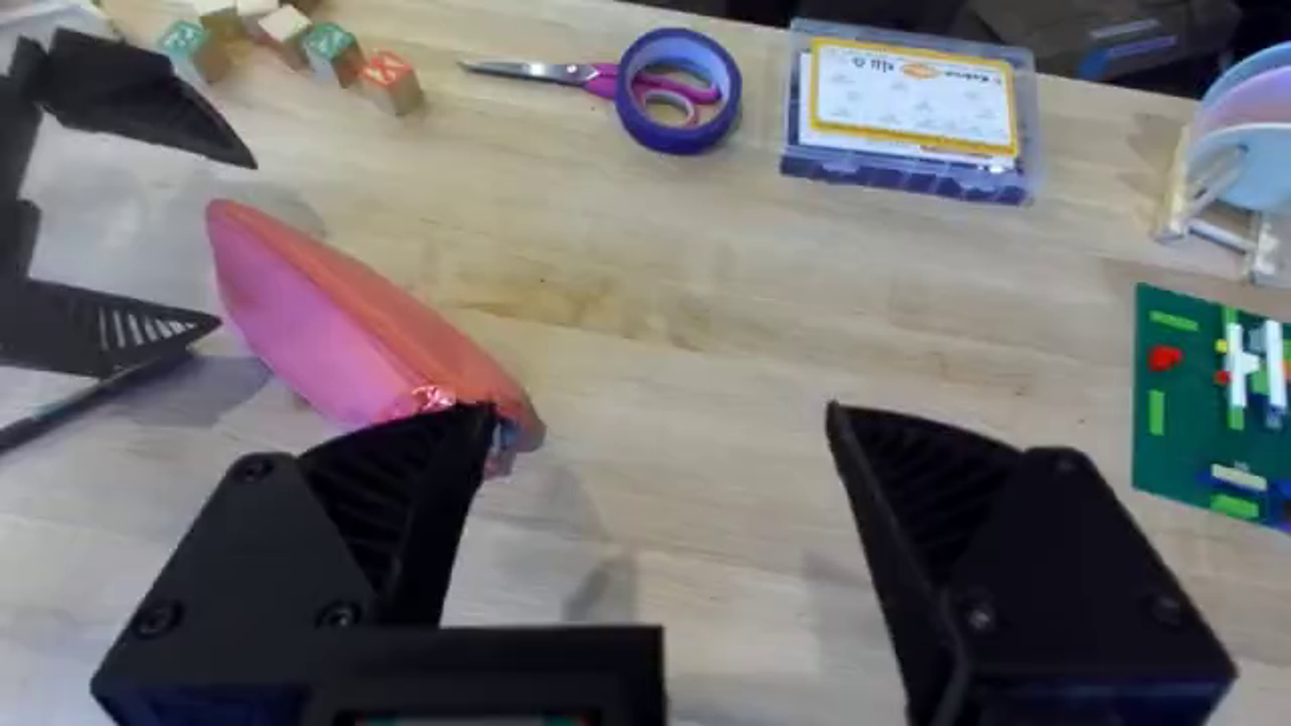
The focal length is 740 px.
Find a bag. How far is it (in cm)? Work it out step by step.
Pixel: (345, 331)
Edges: (319, 410), (399, 286)
Span in pixels = sqrt((399 - 319)^2 + (410 - 286)^2) = 148 px
Physical span: about 8.7 cm
Depth = focal length * physical span / span in pixels = 740 * 8.7 / 148 = 43.5 cm
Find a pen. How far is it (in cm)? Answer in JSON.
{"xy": [81, 404], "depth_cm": 46.6}
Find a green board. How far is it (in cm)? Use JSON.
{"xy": [1211, 404], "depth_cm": 50.9}
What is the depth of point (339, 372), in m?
0.416
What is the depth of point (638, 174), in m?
0.565
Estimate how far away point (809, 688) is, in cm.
42.6
